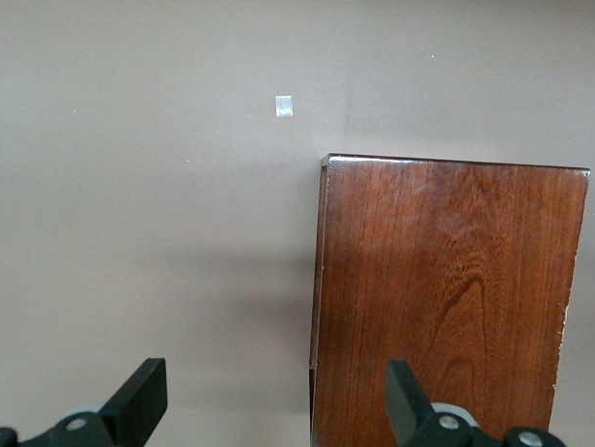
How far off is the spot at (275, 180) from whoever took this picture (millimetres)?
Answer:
about 572mm
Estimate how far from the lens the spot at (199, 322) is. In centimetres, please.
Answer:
about 60.3cm
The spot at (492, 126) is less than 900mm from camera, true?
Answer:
yep
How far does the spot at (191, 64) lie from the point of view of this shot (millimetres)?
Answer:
about 550mm
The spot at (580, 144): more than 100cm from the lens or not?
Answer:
nope
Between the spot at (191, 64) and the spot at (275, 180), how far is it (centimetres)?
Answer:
about 20.9cm
